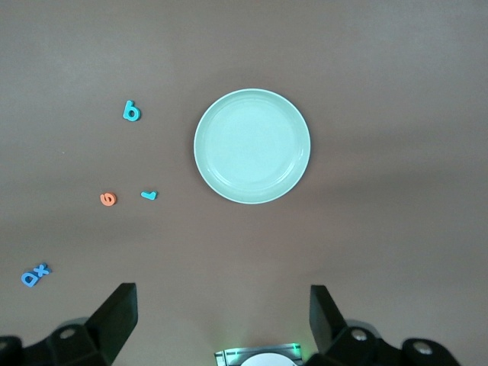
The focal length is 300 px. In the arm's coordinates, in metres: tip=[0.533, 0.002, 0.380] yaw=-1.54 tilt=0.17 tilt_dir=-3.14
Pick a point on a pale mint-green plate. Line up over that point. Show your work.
Pale mint-green plate: pixel (252, 146)
Where the gripper would land: (238, 157)
Error right in the image ≈ 0.024 m
Error up in the image ≈ 0.019 m
Image right, in the arm's axes = (cos(yaw), sin(yaw)) = (cos(-1.54), sin(-1.54)) = (0.031, -1.000)
Image up, in the arm's axes = (-sin(yaw), cos(yaw)) = (1.000, 0.031)
Move = error right × image right + error up × image up = 0.024 × (0.031, -1.000) + 0.019 × (1.000, 0.031) = (0.020, -0.023) m
Target = tip + move = (0.533, 0.002) + (0.020, -0.023) = (0.553, -0.021) m
Length of the move = √(0.020² + (-0.023)²) = 0.030 m
Lined up before moving (within 0.02 m)? 0.030 ≥ 0.02, so no
